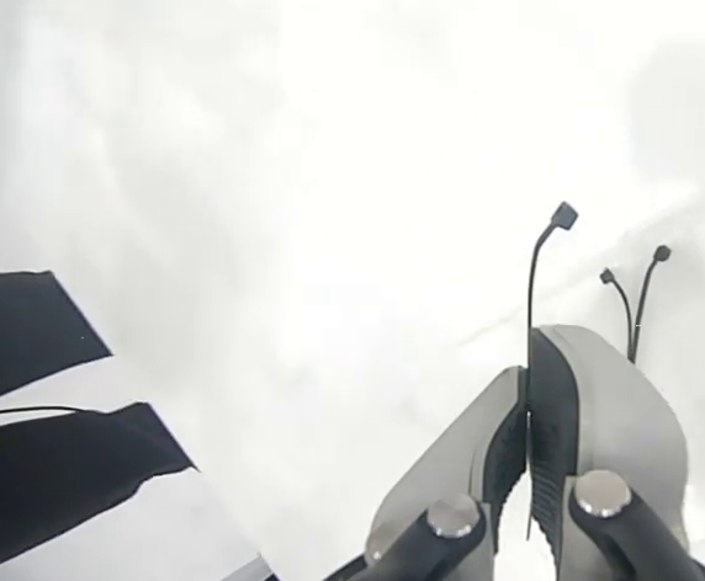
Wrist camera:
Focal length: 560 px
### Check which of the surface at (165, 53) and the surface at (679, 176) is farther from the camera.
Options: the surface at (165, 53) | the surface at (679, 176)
the surface at (165, 53)

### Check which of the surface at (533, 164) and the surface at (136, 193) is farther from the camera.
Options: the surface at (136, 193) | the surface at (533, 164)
the surface at (136, 193)

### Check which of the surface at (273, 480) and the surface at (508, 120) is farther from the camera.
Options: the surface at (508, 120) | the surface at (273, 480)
the surface at (273, 480)

